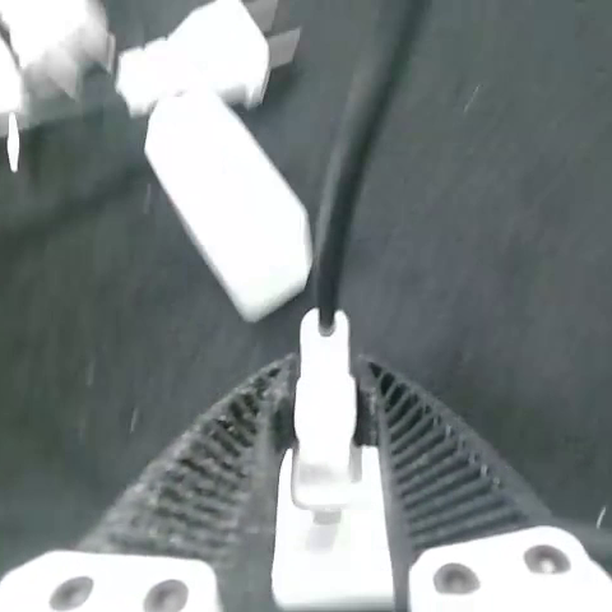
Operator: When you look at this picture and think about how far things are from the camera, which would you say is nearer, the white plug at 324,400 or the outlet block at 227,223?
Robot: The white plug.
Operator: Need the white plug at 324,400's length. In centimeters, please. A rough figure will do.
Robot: 4 cm.
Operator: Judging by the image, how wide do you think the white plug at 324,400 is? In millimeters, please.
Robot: 13 mm.
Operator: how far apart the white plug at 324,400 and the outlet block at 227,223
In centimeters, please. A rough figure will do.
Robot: 5 cm.
